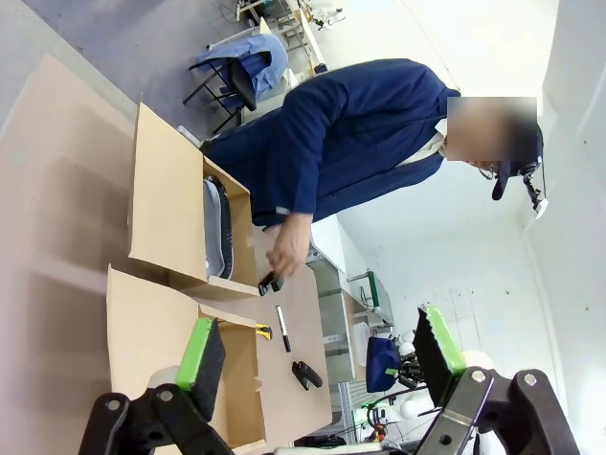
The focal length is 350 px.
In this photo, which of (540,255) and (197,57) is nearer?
(197,57)

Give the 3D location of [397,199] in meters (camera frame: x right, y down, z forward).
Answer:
(0.954, -0.281, 3.406)

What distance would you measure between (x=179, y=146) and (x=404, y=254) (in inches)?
139.46

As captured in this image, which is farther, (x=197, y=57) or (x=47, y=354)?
(x=197, y=57)

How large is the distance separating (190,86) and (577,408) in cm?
434.1

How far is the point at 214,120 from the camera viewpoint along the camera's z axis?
8.116 feet

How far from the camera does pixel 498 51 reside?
263.7 centimetres

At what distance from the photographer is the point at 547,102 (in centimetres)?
269.9

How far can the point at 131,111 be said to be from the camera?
1549mm

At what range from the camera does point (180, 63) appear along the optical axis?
7.082ft

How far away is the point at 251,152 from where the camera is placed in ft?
2.824

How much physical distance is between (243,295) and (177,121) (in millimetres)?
1701

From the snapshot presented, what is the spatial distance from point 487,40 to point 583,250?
212.2 centimetres

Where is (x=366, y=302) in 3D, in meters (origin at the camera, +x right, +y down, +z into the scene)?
(0.455, 0.537, 2.435)

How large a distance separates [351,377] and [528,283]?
2515mm

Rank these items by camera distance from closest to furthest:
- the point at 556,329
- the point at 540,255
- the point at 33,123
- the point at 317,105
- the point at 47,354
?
the point at 47,354, the point at 33,123, the point at 317,105, the point at 556,329, the point at 540,255

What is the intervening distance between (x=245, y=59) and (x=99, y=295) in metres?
2.244

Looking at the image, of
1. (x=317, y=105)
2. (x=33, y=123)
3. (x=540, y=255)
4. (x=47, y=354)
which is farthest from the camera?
(x=540, y=255)

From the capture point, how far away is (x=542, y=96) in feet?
8.975

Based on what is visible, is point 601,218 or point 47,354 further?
point 601,218

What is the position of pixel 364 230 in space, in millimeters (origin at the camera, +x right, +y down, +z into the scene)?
(668, 30, 3751)

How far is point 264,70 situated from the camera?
2.332 m

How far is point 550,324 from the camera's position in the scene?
2.844 m
